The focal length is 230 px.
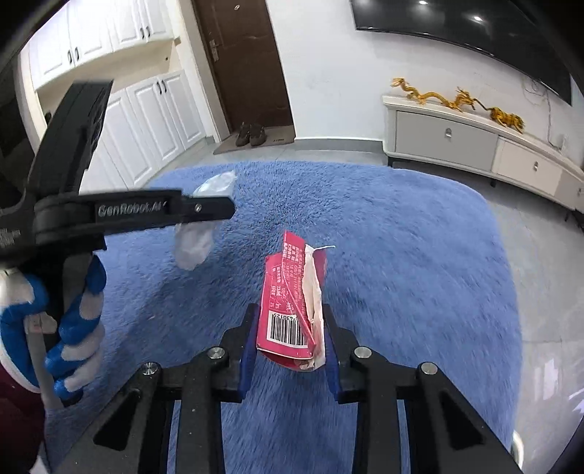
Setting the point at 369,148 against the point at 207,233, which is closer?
the point at 207,233

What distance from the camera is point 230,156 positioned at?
5.522ft

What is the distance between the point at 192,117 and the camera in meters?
1.776

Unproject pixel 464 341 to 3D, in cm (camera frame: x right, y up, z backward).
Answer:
(11.9, -5.9, -10.8)

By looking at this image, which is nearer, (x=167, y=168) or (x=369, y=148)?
(x=369, y=148)

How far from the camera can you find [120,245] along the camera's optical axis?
268mm

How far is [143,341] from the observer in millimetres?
157

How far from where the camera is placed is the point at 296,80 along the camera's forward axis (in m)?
1.097

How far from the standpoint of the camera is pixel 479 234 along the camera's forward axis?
160 millimetres

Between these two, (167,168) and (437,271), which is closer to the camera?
(437,271)

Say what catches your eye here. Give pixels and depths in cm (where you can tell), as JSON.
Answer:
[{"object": "torn red-and-white wrapper", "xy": [292, 303], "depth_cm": 10.5}, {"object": "blue-and-white glove", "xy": [69, 328]}]

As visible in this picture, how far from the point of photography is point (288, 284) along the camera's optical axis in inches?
4.27

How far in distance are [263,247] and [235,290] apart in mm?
48

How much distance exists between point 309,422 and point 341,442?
0.92 inches

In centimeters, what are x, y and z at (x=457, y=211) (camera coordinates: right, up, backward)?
(17.8, 4.4, -18.3)

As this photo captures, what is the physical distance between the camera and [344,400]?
0.064m

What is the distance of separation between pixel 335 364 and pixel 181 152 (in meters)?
2.237

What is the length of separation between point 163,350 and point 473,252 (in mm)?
277
